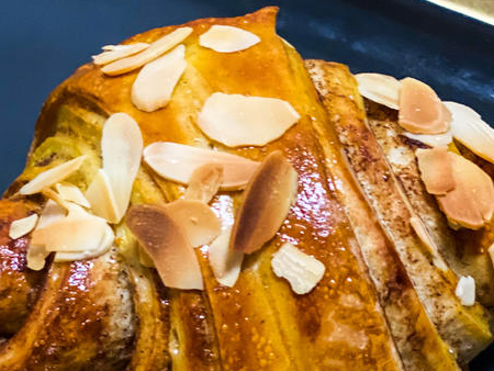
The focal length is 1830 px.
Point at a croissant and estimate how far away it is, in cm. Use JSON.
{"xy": [239, 273], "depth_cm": 29.1}
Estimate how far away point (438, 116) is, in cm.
30.9
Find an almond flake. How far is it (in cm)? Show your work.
Location: (193, 160)
Edges: (143, 155), (254, 172)
Span in the image = sqrt((254 - 143)^2 + (172 - 155)^2) = 112 px
Physical span: about 1.8 cm
Depth = focal length * physical span / span in the image = 1830 * 1.8 / 112 = 29.4 cm
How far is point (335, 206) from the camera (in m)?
0.291
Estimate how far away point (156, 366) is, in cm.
29.5
